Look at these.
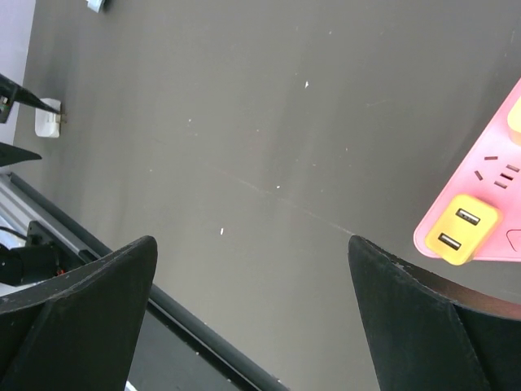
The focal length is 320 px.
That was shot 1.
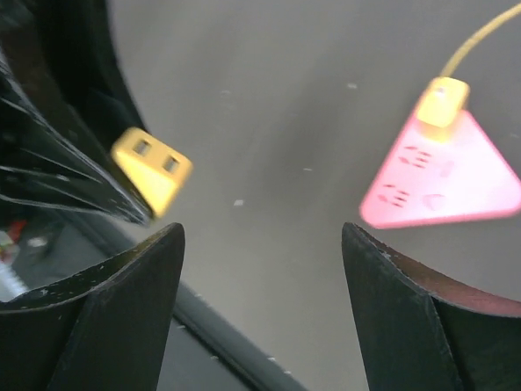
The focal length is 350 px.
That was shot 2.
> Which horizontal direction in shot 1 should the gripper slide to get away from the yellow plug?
Left.
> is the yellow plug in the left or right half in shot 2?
Left.
